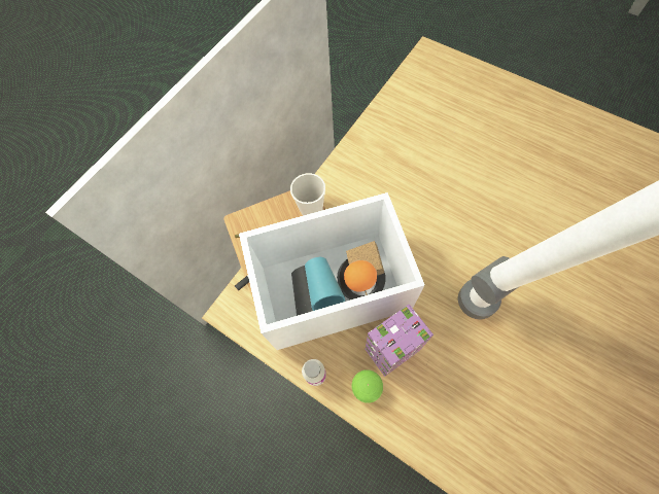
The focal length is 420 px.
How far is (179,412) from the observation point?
1669 mm

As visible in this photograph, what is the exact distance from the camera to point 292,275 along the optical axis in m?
0.879

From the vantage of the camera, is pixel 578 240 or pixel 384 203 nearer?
pixel 578 240

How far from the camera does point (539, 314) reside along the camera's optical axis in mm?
887

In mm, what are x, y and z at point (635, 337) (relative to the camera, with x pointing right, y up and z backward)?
(628, -185, -859)

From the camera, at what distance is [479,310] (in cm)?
86.0

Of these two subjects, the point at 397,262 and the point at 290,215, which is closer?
the point at 397,262

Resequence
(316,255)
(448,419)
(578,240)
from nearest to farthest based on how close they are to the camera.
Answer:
(578,240)
(448,419)
(316,255)

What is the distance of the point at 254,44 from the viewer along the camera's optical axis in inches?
45.38

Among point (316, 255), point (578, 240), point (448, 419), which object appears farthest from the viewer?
point (316, 255)

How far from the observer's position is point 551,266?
1.898ft

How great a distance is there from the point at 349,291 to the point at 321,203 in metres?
0.215

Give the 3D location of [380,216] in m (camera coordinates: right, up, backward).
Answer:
(0.108, 0.064, -0.886)

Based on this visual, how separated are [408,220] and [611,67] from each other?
6.788ft

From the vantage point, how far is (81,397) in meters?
1.708

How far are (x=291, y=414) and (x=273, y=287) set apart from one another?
2.991ft

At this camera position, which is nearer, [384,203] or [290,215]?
[384,203]

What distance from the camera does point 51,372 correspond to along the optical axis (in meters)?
1.755

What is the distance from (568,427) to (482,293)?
308 millimetres

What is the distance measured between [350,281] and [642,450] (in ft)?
2.048

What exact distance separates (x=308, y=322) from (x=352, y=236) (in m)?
0.260

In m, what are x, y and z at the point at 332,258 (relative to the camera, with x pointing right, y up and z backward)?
(0.006, -0.027, -0.955)

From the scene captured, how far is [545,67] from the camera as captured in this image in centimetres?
229.4
